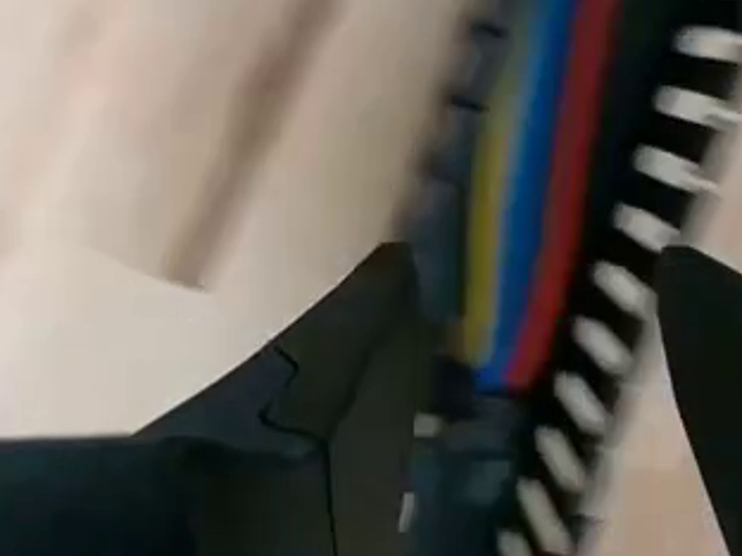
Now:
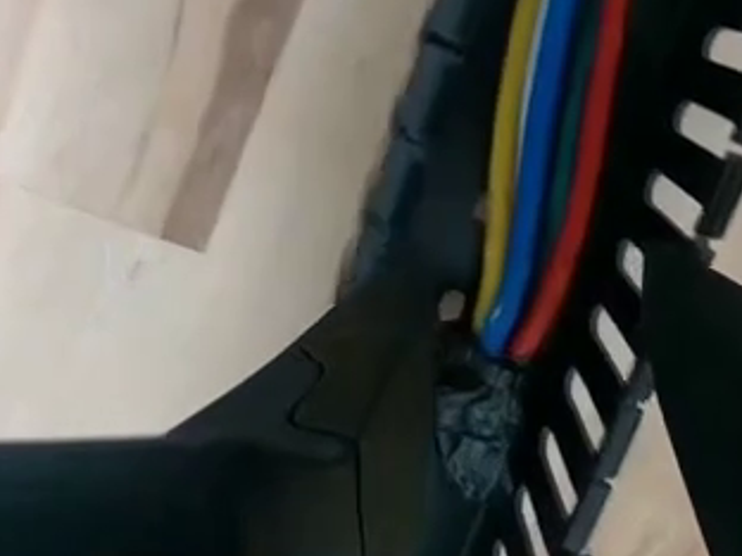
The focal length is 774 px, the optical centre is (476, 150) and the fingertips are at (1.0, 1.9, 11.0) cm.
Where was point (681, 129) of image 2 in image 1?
[618, 226]
